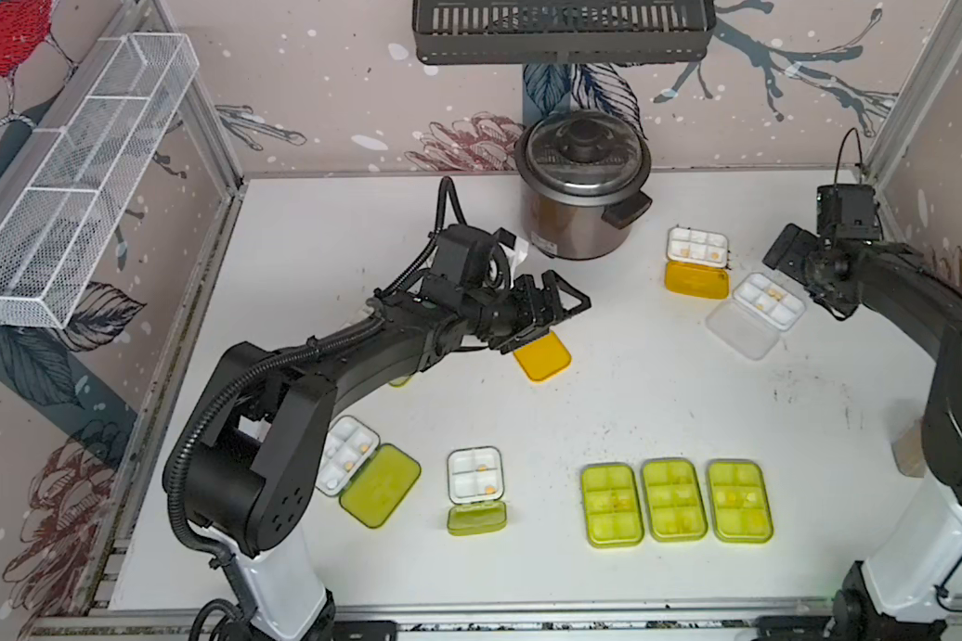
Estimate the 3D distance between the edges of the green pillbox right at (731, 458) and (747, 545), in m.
0.104
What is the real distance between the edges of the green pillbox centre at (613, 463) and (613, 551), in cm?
10.4
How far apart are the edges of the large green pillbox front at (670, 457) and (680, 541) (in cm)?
9.9
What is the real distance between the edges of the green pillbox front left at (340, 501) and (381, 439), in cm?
9.0
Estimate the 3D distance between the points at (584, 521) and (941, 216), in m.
0.756
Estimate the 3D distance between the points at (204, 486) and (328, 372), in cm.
11.3
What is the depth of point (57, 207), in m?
0.770
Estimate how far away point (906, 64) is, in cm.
109.7
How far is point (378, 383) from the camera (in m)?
0.612
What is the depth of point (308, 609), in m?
0.636
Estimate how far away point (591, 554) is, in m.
0.825
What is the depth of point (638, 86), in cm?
115.8
